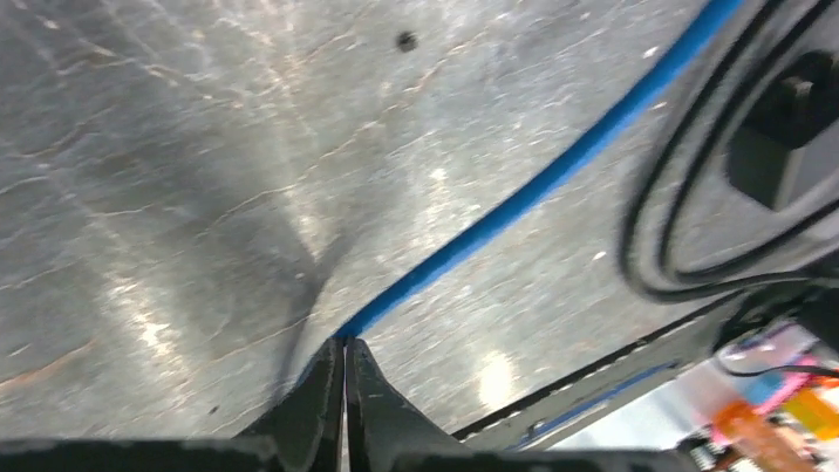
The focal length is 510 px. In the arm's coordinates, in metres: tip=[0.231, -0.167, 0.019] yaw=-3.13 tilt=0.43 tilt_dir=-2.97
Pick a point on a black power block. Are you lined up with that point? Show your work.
Black power block: at (783, 157)
Where the gripper would land: (325, 311)
Offset right in the picture ≈ 0.170 m
Offset up in the picture ≈ 0.022 m
Picture right, in the arm's axes = (cos(yaw), sin(yaw)) = (cos(-3.13), sin(-3.13)) = (-1.000, -0.012)
Picture up, in the arm's axes = (-sin(yaw), cos(yaw)) = (0.012, -1.000)
Move = offset right × picture right + offset up × picture up = 0.170 × (-1.000, -0.012) + 0.022 × (0.012, -1.000) = (-0.170, -0.024) m
New position = tip + move = (0.231, -0.167) + (-0.170, -0.024) = (0.061, -0.191) m
Distance to move = √((-0.170)² + (-0.024)²) = 0.172 m
Lined up (within 0.02 m)? 0.172 ≥ 0.02, so no
